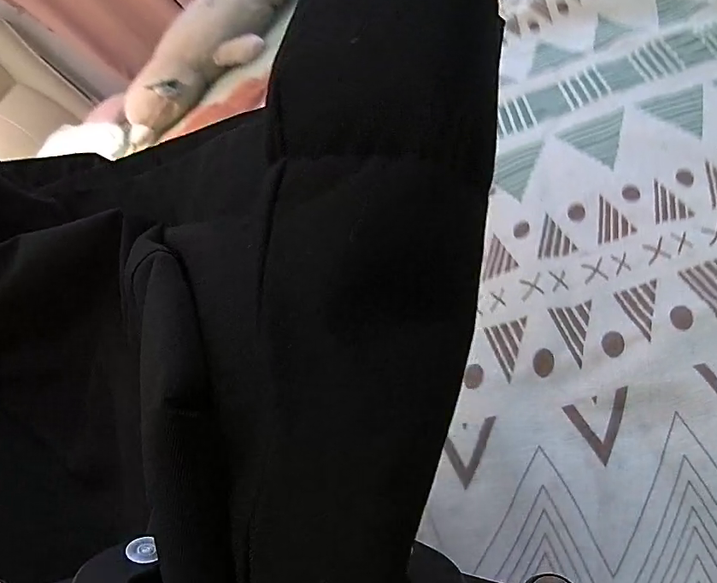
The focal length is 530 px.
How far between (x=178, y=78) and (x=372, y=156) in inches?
51.33

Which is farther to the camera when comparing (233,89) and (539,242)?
(233,89)

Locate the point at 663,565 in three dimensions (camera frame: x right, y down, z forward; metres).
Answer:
(0.152, 0.123, 0.194)

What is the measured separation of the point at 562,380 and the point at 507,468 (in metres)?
0.06

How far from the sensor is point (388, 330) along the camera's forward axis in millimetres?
68

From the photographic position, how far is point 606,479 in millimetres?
239

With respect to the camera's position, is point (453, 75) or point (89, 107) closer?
point (453, 75)

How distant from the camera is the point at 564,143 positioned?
417mm

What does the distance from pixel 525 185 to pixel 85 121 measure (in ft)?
5.22

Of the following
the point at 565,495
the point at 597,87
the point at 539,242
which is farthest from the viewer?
the point at 597,87

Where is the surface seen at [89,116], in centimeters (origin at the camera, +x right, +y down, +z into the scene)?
(-88.2, -60.7, 154.0)

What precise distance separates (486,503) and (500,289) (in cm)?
14.9

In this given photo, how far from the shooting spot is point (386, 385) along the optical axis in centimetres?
6.8

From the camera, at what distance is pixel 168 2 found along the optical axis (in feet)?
4.70

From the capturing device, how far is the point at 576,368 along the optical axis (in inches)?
11.38

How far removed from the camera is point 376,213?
0.222ft

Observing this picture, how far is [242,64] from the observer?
1.20m

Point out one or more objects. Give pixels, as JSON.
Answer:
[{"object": "black garment", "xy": [340, 256]}]
